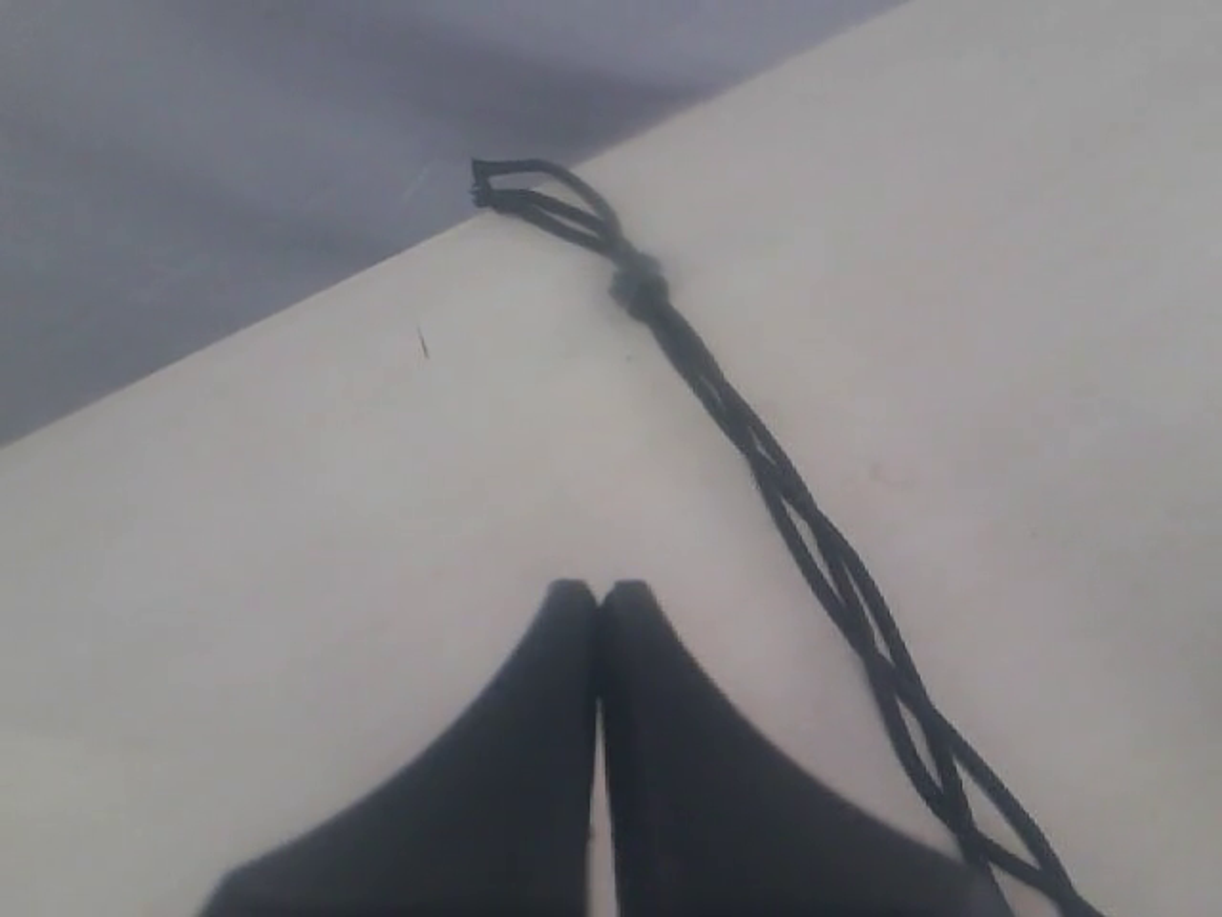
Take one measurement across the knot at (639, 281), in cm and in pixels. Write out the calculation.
Real span ≈ 3.3 cm
Opposite edges: (619, 302), (658, 263)
Apparent span = √((658 − 619)² + (302 − 263)²) = 55 px
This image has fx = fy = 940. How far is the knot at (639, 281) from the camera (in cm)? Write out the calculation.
Distance from the camera = focal length × real span ÷ apparent span = 940 × 3.3 ÷ 55 = 56.4 cm
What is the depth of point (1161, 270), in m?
0.473
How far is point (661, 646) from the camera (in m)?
0.094
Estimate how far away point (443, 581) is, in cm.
44.1
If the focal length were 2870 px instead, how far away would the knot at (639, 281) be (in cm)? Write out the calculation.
Distance from the camera = focal length × real span ÷ apparent span = 2870 × 3.3 ÷ 55 = 172.2 cm
